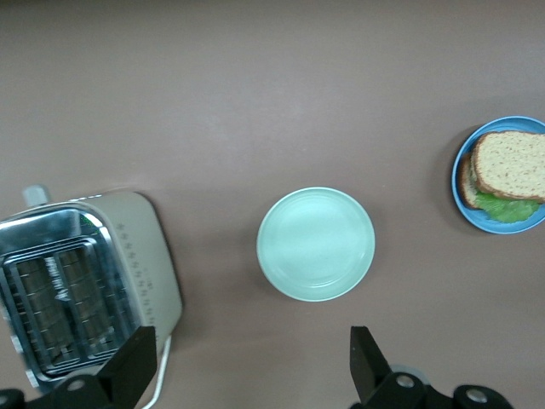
**Question:** Which is the more distant of the spot at pixel x=136, y=296 and the spot at pixel x=521, y=120?
**Answer:** The spot at pixel x=521, y=120.

**Question:** What distance separates the blue plate at pixel x=494, y=223 from the camera (centimeters)? Round it. Write numbers in words.
**Answer:** Fifty-seven centimetres.

**Question:** What's the distance from my viewpoint to the spot at pixel x=210, y=364 (centimeters)? Round it. Write numbers in words.
**Answer:** Sixty-one centimetres.

**Question:** the depth at the spot at pixel x=483, y=129 (centimeters)? Round it. Write numbers in words.
**Answer:** Fifty-five centimetres.

**Question:** How far does the camera sit from the spot at pixel x=180, y=187 (centimeters)? Round it. Write numbers in words.
**Answer:** Fifty-six centimetres.

**Question:** I'm wondering how far the spot at pixel x=483, y=129 is from the spot at pixel x=180, y=187. Answer in centimeters. Round it. Write numbers in words.
**Answer:** Fifty-two centimetres.

**Question:** Depth reading at the spot at pixel x=118, y=141 (centimeters)? Round it. Write numbers in words.
**Answer:** Fifty-five centimetres.

